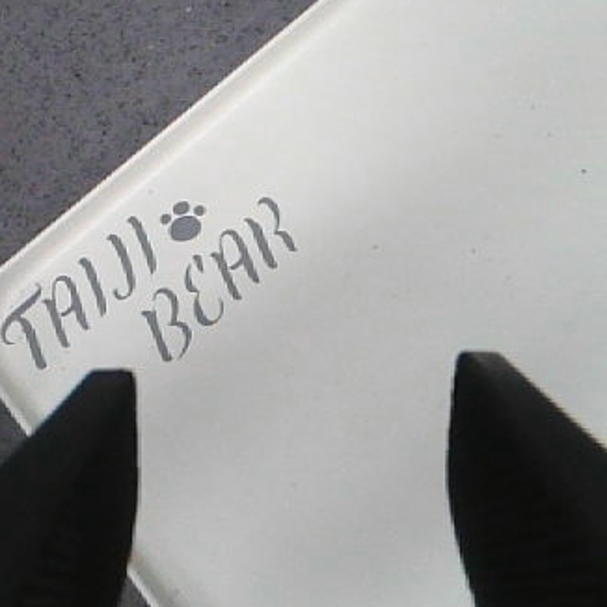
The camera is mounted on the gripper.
the tray at 535,144 camera distance: 0.41 metres.
required lateral move for the tray at 535,144: Right.
